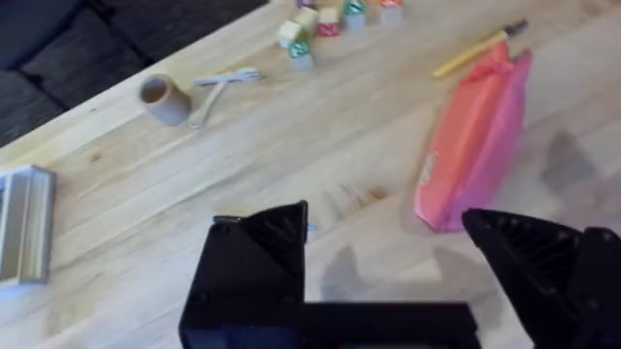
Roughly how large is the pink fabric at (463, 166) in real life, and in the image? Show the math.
Physical span ≈ 19.5 cm
Edges: (436, 230), (511, 60)
Apparent span = √((511 - 436)² + (230 - 60)²) = 186 px
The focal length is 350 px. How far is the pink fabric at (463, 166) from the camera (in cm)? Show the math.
Depth = focal length × physical span / apparent span = 350 × 19.5 / 186 = 36.7 cm
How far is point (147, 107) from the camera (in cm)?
50.2
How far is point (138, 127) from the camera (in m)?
0.554
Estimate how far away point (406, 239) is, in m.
0.421
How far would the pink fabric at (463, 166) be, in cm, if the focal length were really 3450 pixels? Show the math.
Depth = focal length × physical span / apparent span = 3450 × 19.5 / 186 = 361.7 cm
